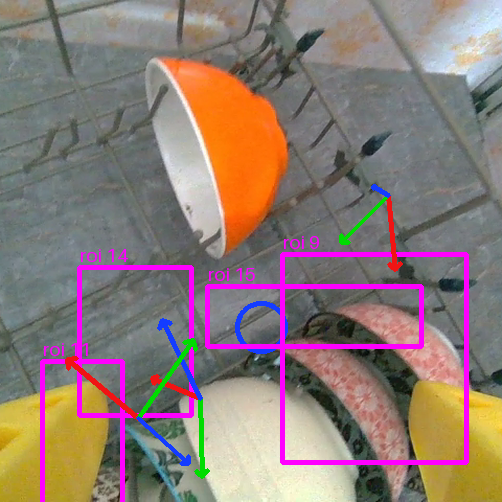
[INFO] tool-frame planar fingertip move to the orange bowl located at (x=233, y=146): left 0 in / up 1 in
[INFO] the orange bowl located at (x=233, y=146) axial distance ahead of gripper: 5 in
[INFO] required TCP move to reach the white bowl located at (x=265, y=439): right 0 in / down 3 in / forward 2 in
